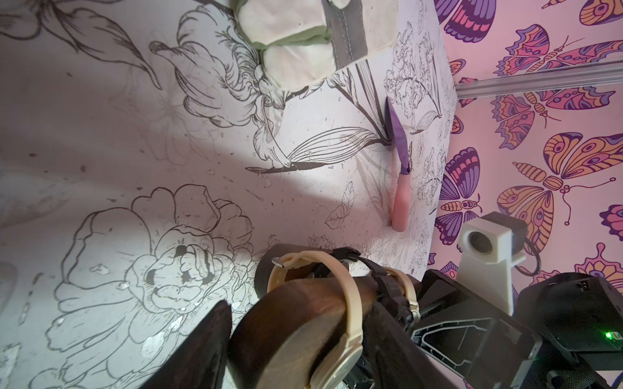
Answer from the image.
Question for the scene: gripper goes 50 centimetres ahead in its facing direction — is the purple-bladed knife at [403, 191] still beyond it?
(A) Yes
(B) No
B
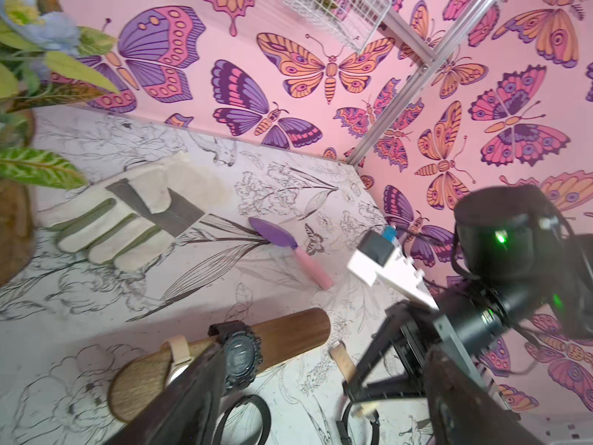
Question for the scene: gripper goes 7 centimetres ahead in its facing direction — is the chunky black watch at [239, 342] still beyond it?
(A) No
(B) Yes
B
